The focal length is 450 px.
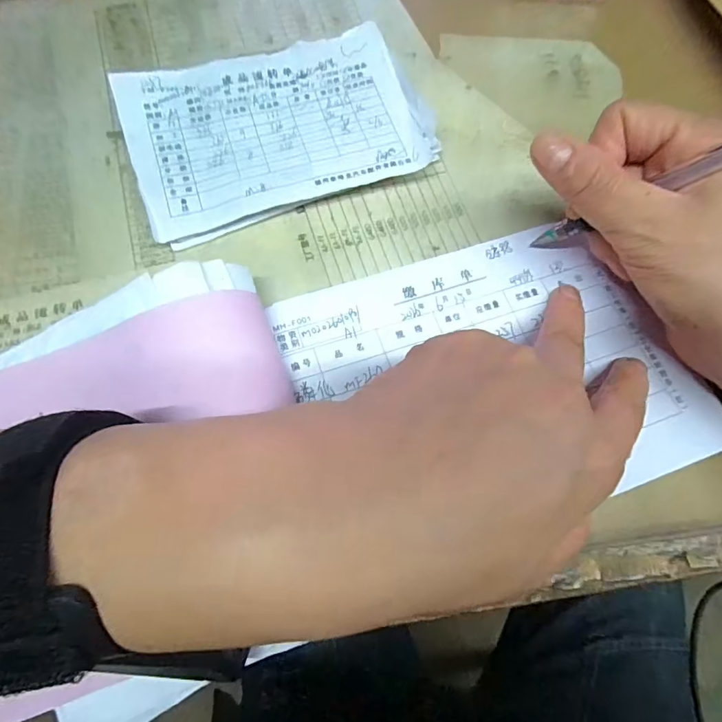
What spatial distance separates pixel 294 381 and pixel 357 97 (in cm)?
16.6

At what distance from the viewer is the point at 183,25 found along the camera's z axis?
0.894 ft

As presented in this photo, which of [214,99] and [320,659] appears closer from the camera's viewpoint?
[214,99]

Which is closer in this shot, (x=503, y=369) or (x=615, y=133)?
(x=503, y=369)

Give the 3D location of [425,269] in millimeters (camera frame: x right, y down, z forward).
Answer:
(32, -46, 224)

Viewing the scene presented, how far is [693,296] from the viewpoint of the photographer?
0.559 ft

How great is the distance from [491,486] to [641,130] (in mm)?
160

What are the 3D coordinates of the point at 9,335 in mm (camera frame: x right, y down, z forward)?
(-165, -12, 212)

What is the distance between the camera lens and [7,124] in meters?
0.249

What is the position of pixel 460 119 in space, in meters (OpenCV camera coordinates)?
(0.058, -0.140, 0.261)

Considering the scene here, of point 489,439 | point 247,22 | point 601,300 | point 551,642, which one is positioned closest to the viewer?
point 489,439

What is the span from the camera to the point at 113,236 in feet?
0.747

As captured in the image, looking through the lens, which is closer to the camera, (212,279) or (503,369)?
(503,369)

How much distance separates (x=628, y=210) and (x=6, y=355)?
264 mm

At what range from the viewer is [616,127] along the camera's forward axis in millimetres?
185

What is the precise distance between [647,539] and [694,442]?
0.047 meters

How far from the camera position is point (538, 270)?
0.226 meters

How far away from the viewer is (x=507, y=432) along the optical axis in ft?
0.415

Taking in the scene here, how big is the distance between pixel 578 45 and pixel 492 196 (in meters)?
0.136

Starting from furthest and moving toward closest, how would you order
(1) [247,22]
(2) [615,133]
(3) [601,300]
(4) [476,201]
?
(1) [247,22]
(4) [476,201]
(3) [601,300]
(2) [615,133]

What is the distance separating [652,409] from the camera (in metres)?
0.202

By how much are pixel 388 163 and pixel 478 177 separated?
0.175 ft

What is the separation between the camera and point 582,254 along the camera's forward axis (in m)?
0.229
